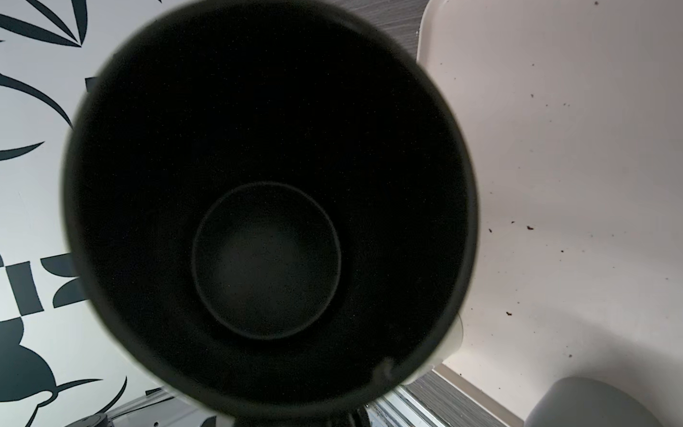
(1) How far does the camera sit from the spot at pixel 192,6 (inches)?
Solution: Around 2.4 inches.
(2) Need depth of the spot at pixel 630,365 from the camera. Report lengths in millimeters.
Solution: Depth: 263 millimeters.
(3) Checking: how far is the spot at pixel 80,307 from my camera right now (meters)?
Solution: About 0.578 meters.
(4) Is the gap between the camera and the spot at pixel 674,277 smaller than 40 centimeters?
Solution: yes
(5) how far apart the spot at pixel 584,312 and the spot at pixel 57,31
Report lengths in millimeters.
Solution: I get 763 millimeters.
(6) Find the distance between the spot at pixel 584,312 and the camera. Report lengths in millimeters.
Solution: I'd say 280 millimeters.
